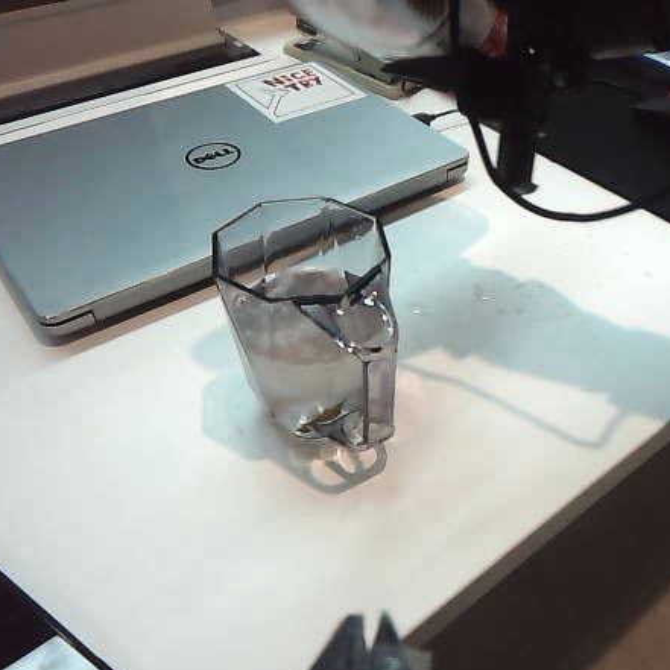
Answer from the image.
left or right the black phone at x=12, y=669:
left
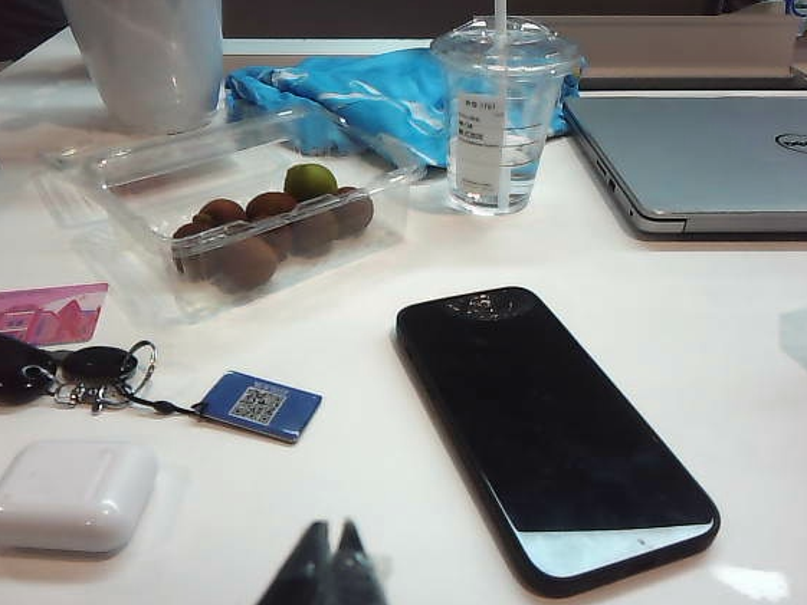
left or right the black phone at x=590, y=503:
right
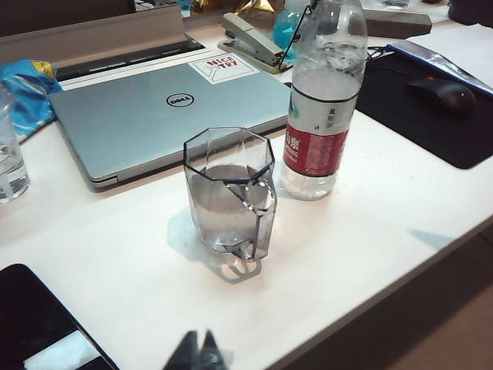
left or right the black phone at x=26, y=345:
left
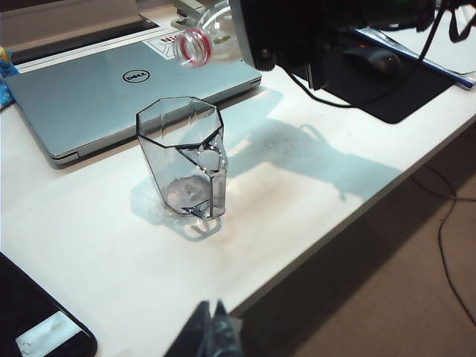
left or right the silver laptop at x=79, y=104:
left
